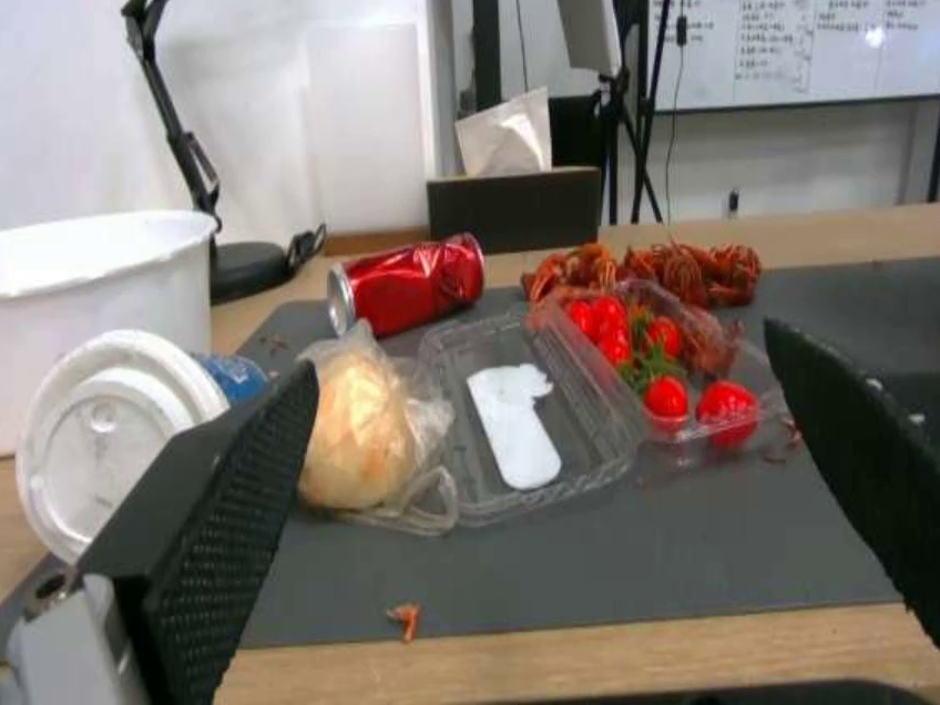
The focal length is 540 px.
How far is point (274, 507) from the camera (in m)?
0.095
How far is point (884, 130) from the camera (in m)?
2.786
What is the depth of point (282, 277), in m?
0.669
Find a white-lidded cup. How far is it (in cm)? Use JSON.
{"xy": [106, 428], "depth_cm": 23.7}
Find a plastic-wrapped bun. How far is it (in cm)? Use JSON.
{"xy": [365, 431], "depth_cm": 27.9}
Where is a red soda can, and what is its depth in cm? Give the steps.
Pixel: (407, 282)
Opposite edges: (349, 304), (484, 267)
Span in pixels = √((484 - 349)² + (304 - 267)²) = 140 px
Real span ≈ 13.5 cm
Distance = focal length · real span / span in pixels = 540 · 13.5 / 140 = 52.1 cm
